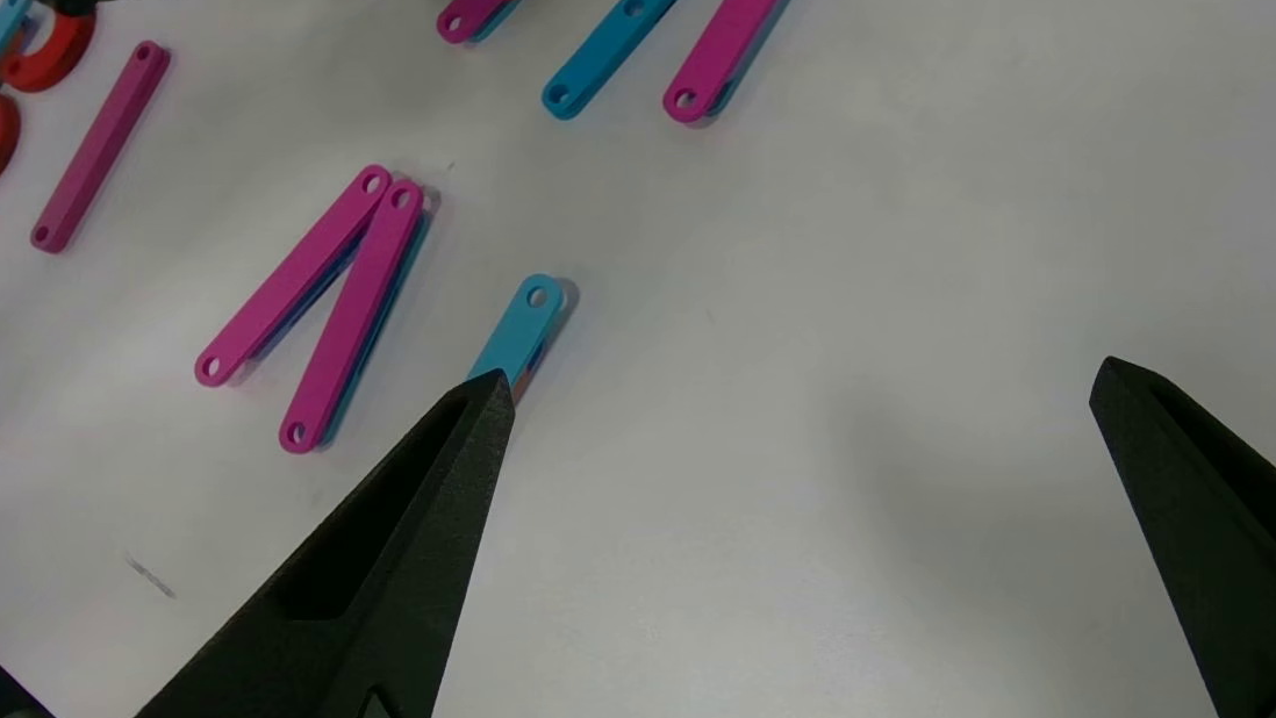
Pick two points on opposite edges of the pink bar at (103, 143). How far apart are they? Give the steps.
Actual size ≈ 12.6 cm
Edges: (43, 251), (159, 45)
Apparent size = √((159 - 43)² + (251 - 45)²) = 236 px
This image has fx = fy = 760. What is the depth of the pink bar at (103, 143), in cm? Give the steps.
Distance = focal length · actual size / apparent size = 760 · 12.6 / 236 = 40.6 cm
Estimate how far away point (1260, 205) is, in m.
0.252
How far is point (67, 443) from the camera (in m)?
0.372
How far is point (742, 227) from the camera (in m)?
0.300
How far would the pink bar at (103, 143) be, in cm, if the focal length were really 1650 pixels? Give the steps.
Distance = focal length · actual size / apparent size = 1650 · 12.6 / 236 = 88.1 cm
